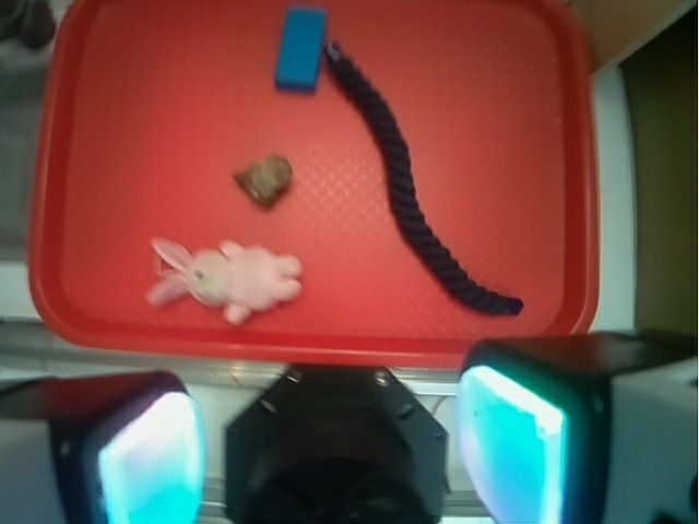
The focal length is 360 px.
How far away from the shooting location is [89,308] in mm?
270

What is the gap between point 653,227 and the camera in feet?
0.856

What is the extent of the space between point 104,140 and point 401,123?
0.235 m

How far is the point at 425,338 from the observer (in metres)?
0.267

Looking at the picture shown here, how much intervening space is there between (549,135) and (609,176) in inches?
2.47

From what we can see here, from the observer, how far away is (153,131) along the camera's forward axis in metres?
0.276

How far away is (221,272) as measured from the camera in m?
0.255

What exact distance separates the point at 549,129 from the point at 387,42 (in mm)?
147

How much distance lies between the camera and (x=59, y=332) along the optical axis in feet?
0.845

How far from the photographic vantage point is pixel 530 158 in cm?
27.4

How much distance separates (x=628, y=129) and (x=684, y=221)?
9.4 centimetres

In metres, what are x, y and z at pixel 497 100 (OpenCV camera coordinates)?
(0.131, -0.131, 0.277)

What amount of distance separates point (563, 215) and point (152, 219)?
31.7cm

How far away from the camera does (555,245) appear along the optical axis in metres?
0.270

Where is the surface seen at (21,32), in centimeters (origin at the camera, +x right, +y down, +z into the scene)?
(-28.9, -21.9, 29.0)

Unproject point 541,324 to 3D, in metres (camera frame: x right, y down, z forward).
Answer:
(0.158, 0.044, 0.266)

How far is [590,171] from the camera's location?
0.258 m

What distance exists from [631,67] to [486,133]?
0.143 meters
